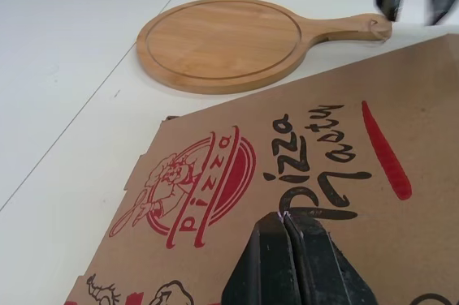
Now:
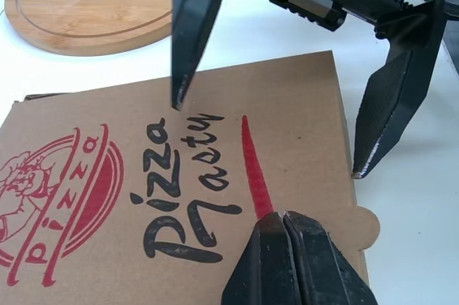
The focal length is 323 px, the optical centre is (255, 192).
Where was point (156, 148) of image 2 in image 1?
[283, 137]
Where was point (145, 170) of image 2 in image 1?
[274, 154]
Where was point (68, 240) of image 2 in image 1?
[213, 212]
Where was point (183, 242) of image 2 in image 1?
[316, 206]
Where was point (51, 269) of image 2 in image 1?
[201, 235]
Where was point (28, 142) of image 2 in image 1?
[174, 147]
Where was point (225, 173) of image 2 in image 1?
[351, 147]
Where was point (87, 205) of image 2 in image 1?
[226, 186]
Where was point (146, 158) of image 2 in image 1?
[275, 145]
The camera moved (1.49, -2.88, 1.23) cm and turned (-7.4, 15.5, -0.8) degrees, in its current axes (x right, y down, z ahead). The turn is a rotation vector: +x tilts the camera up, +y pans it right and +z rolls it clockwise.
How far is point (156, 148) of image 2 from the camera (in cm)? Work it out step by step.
Same point in image 1: (283, 137)
Lens distortion: small
With the camera's turn undone = (283, 137) rotated by (7.4, -15.5, 0.8) degrees = (195, 91)
Disparity in y = 91 - 148 = -57 px
Pixels from centre = 91 - 192 = -101 px
Depth = (focal length * move down - pixels from centre * move ahead) / disparity = (323 * (-2.88) - (-101) * 1.23) / (-57) = (-930.24 - (-124.23)) / (-57) = -806.01 / (-57) = 14.1 cm
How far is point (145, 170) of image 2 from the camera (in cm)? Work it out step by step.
Same point in image 1: (274, 154)
Lens distortion: small
With the camera's turn undone = (274, 154) rotated by (7.4, -15.5, 0.8) degrees = (186, 109)
Disparity in y = 109 - 170 = -61 px
Pixels from centre = 109 - 192 = -83 px
Depth = (focal length * move down - pixels from centre * move ahead) / disparity = (323 * (-2.88) - (-83) * 1.23) / (-61) = (-930.24 - (-102.09)) / (-61) = -828.15 / (-61) = 13.6 cm
